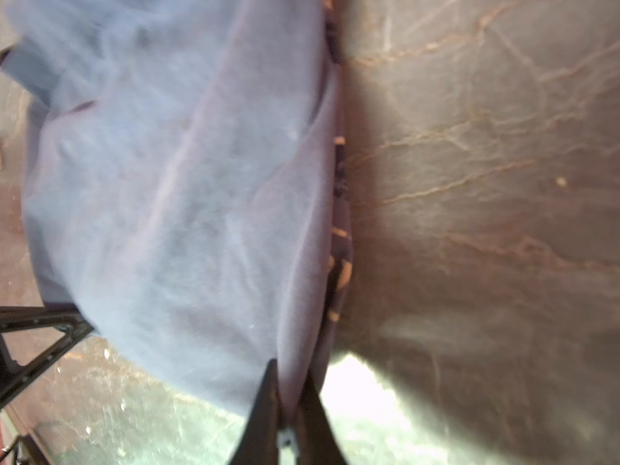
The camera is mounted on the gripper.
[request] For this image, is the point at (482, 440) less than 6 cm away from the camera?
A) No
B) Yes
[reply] A
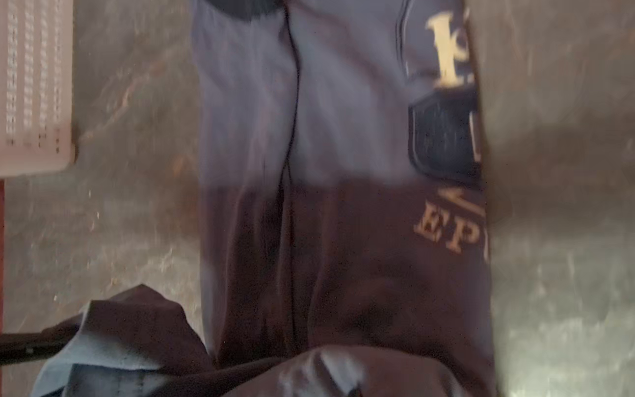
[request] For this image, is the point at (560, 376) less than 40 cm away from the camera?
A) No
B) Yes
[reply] B
